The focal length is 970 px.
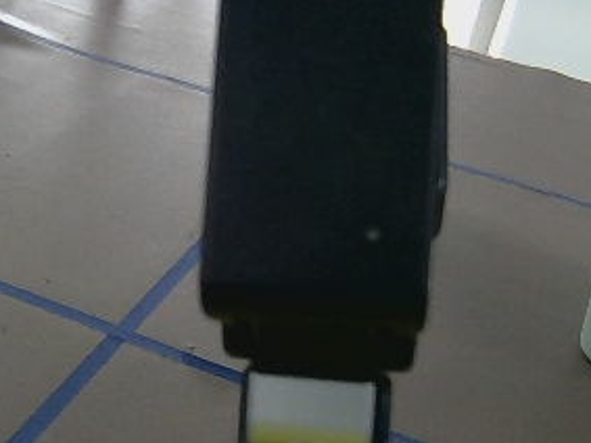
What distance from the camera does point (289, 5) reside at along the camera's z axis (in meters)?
0.12

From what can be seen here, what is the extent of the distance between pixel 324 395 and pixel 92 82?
0.75 metres

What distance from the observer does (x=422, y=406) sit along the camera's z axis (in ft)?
1.72

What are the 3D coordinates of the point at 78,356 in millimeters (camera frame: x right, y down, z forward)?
(-112, 70, 489)

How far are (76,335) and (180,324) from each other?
0.204 ft

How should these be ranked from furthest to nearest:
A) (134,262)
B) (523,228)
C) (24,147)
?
1. (523,228)
2. (24,147)
3. (134,262)

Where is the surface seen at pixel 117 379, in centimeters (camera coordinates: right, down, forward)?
(-9.0, 8.0, 48.1)

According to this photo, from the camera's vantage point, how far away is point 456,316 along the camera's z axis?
0.62 metres

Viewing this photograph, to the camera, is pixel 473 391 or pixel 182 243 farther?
pixel 182 243

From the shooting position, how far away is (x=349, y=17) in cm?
11.9

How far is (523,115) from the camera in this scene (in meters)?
1.01

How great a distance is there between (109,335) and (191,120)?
33.6cm

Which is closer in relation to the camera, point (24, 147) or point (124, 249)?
point (124, 249)

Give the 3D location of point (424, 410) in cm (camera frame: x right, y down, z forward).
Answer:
(6.8, 10.0, 52.0)

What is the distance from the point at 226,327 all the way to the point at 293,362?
0.01 meters

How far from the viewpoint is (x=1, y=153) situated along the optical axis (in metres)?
0.68

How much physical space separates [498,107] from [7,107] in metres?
0.51

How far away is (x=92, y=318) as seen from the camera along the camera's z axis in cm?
52.3

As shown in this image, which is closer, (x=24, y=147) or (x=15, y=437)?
(x=15, y=437)

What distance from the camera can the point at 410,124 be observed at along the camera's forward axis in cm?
11.7

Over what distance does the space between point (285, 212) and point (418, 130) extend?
0.060 ft

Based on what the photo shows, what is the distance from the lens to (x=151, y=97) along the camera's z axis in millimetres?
845

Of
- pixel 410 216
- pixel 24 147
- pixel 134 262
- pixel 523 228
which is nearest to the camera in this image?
pixel 410 216
